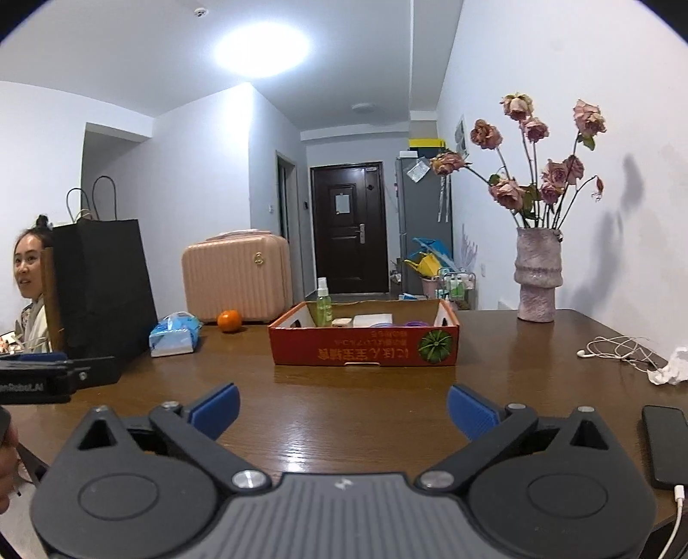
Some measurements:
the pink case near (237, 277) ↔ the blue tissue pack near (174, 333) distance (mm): 257
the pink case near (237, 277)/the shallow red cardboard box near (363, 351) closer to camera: shallow red cardboard box
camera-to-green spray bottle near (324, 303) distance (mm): 720
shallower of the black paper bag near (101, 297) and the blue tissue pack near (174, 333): black paper bag
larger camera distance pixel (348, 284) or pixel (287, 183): pixel (348, 284)
